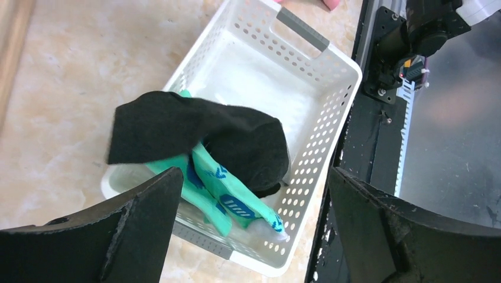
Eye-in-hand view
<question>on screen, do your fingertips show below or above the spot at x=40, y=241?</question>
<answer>In the photo, the fingertips are above the spot at x=40, y=241.</answer>
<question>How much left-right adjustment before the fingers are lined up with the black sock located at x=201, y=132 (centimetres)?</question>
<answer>Around 5.1 centimetres to the left.</answer>
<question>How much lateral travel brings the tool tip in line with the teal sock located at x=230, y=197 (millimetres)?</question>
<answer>25 millimetres to the left, roughly.</answer>
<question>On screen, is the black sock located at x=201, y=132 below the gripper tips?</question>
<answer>No.</answer>
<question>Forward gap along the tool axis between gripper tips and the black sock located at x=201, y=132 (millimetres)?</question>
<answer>80 millimetres from the fingertips.</answer>
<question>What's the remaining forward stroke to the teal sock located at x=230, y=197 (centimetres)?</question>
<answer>The teal sock located at x=230, y=197: 4.5 centimetres.</answer>
